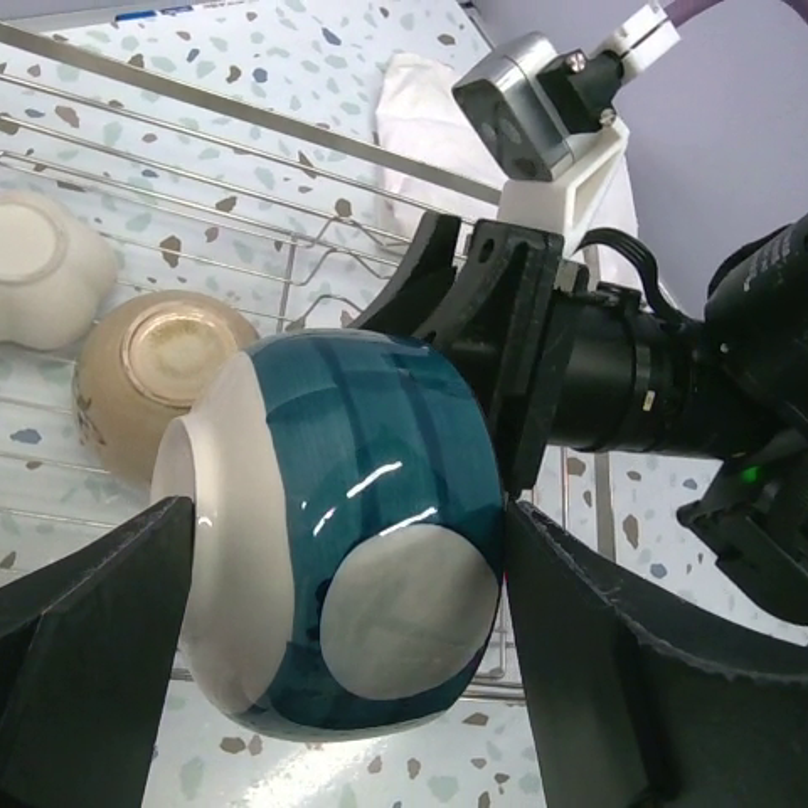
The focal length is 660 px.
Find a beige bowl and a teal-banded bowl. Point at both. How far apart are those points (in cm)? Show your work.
Beige bowl: at (150, 357), depth: about 32.8 cm
Teal-banded bowl: at (334, 462), depth: about 13.0 cm
Difference across the image: about 11.3 cm
Depth difference = 32.8 - 13.0 = 19.8 cm
Straight-line distance = sqrt(difference across the image^2 + depth difference^2) = sqrt(11.3^2 + 19.8^2) = 22.8 cm
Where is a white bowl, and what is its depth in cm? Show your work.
Pixel: (24, 276)
Opposite edges: (12, 340), (31, 193)
Size in the image = sqrt((31 - 12)^2 + (340 - 193)^2) = 148 px
Real size: about 8.2 cm
Depth = focal length * real size / size in the image = 660 * 8.2 / 148 = 36.6 cm
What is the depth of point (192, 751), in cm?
35.5
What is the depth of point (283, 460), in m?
0.130
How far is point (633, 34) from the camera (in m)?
0.194
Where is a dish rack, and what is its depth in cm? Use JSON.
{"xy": [233, 201], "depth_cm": 48.4}
